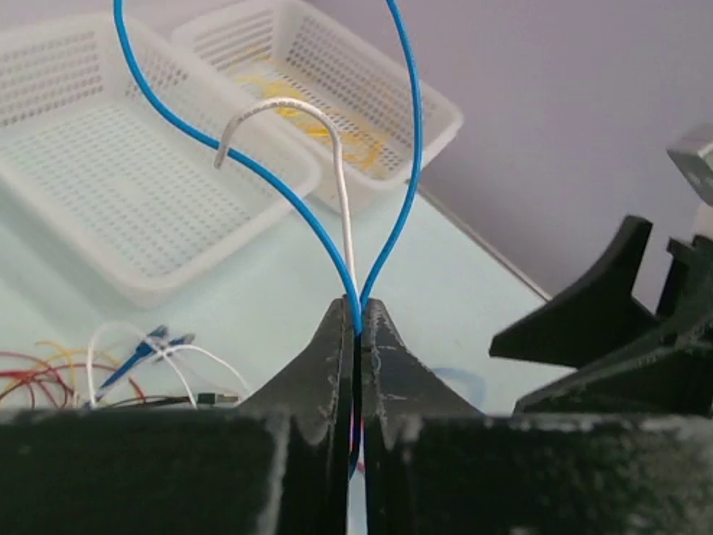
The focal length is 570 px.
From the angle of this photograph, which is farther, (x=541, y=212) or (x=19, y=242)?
(x=541, y=212)

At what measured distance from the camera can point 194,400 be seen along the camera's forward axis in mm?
531

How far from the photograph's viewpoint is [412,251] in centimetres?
74.9

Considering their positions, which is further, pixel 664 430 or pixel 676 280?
pixel 676 280

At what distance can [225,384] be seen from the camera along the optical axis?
55.3 centimetres

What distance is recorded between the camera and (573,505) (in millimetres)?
31

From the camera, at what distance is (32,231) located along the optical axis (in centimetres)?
57.9

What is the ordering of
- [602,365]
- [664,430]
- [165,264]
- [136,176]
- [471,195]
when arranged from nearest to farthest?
[664,430]
[602,365]
[165,264]
[136,176]
[471,195]

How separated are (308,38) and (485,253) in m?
0.43

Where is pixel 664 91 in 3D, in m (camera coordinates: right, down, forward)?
(0.359, -0.205, 0.640)

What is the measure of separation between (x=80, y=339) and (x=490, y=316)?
1.547ft

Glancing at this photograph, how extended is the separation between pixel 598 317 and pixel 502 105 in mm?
503

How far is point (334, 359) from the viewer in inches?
3.95

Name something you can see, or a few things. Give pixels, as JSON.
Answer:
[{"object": "blue cable", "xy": [120, 23]}, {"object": "white cable", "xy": [344, 198]}]

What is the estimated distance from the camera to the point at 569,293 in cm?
34.6

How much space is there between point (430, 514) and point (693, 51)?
72.5cm

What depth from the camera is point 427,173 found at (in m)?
0.90

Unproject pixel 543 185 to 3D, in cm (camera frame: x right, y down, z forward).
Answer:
(26.5, -11.7, 79.1)
